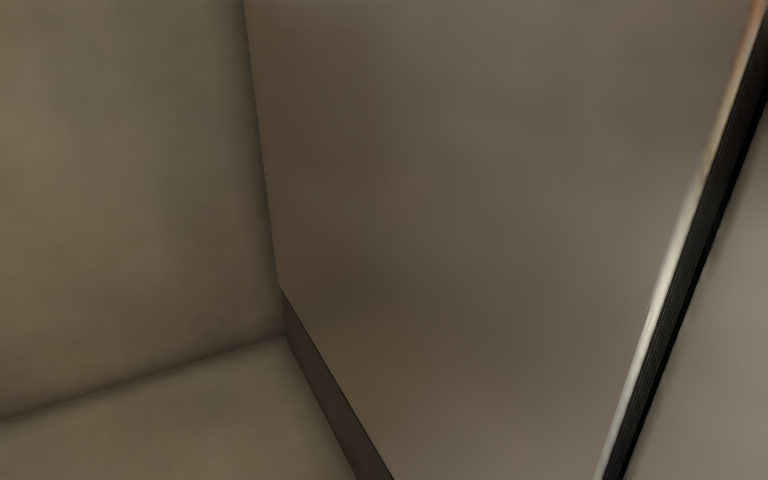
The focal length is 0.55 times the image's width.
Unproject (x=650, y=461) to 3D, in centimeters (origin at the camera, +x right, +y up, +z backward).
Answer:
(8.5, -7.1, -13.9)

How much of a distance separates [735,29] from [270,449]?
53.3cm

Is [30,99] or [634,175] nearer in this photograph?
[634,175]

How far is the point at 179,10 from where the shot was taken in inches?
17.79

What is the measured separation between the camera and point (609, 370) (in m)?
0.143

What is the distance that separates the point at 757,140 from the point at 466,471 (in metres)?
0.214

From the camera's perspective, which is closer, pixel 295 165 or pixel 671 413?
pixel 671 413

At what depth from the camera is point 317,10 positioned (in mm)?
294

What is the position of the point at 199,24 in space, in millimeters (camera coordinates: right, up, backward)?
(-198, 231, -465)

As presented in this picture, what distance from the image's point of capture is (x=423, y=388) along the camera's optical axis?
270 millimetres

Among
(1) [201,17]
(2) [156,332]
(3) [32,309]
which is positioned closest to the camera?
(1) [201,17]

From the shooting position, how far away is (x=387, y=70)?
229mm

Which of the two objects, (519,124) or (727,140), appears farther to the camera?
(519,124)

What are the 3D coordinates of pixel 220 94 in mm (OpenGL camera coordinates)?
(-189, 168, -501)

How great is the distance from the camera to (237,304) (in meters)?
0.619

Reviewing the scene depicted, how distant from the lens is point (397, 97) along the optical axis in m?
0.226

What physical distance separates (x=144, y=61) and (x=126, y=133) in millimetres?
79

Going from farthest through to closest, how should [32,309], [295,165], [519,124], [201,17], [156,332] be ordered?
[156,332], [32,309], [201,17], [295,165], [519,124]

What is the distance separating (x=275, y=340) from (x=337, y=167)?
42.3 cm

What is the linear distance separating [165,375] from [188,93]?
14.88 inches

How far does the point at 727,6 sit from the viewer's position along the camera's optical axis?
0.312ft

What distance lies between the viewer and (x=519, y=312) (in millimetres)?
176
